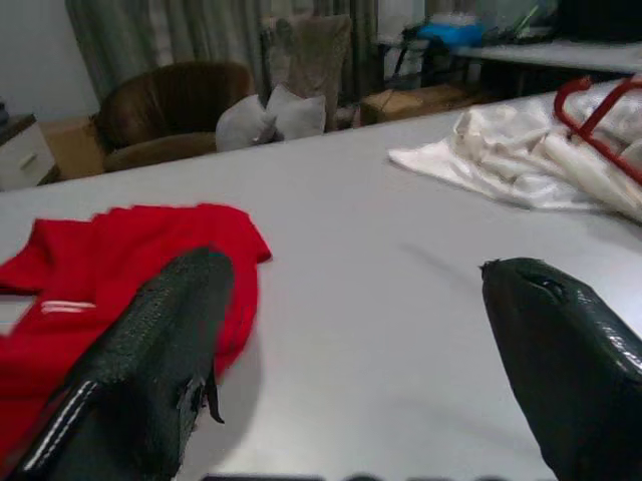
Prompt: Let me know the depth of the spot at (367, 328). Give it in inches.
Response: around 12.5 inches

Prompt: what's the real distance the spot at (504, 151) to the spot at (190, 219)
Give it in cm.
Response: around 39.5 centimeters

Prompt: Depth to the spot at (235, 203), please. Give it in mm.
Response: around 532 millimeters

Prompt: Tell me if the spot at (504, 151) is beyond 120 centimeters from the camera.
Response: no

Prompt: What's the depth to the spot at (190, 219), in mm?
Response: around 435 millimeters

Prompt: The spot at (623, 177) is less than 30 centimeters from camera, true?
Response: no

